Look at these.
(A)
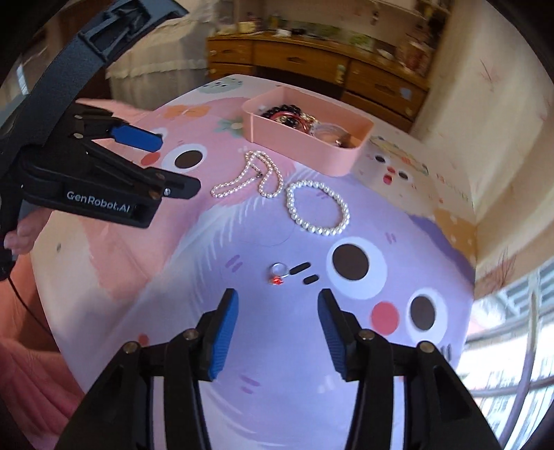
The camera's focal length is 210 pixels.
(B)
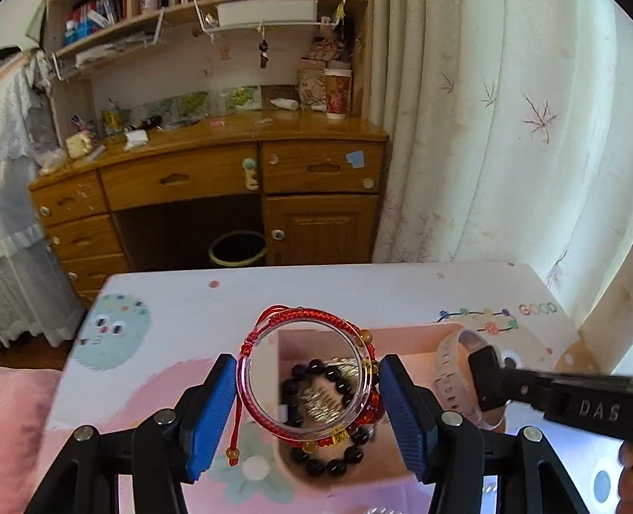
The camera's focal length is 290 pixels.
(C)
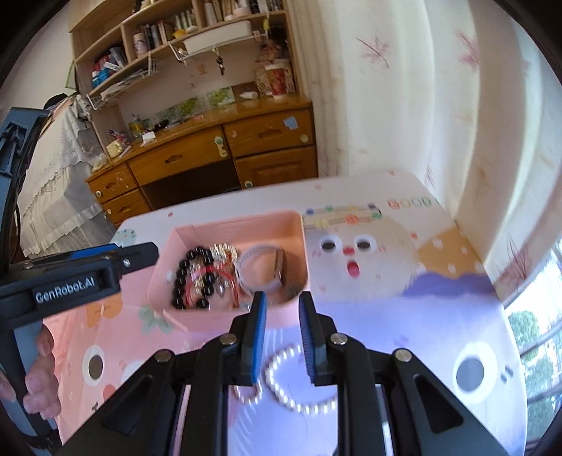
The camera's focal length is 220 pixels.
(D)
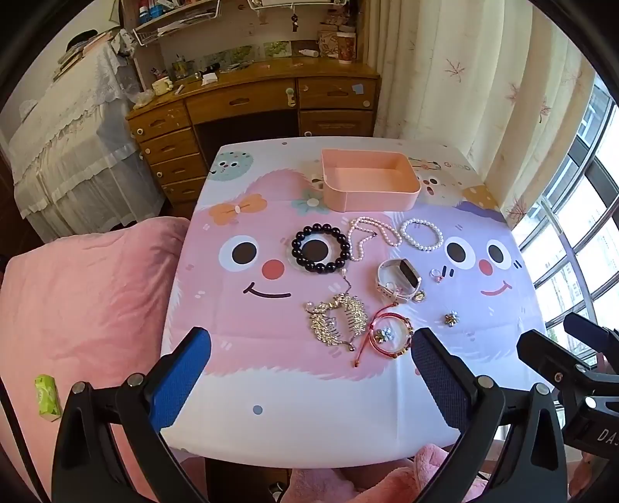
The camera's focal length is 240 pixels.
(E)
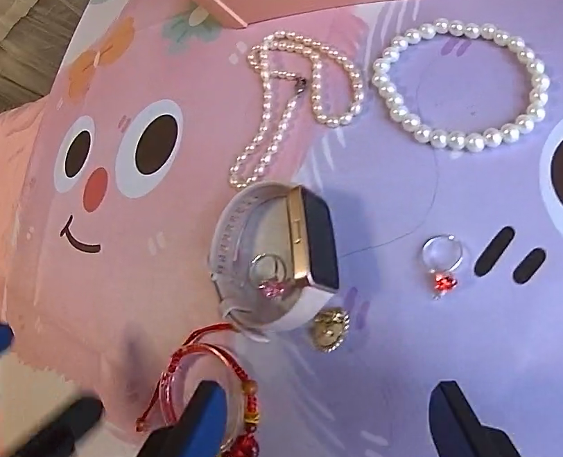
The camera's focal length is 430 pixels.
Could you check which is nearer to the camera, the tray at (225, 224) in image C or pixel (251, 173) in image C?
I'd say the tray at (225, 224) in image C.
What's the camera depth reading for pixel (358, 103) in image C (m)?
Pixel (358, 103) in image C sits about 0.301m away.
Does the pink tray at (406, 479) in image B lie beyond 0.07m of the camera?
yes
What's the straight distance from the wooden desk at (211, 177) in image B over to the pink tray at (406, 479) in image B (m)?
They're about 0.777m apart.
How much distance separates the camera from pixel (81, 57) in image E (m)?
0.378m.
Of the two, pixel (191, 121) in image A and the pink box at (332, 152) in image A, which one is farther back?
The more distant is pixel (191, 121) in image A.
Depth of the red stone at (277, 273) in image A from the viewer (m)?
About 0.189m.
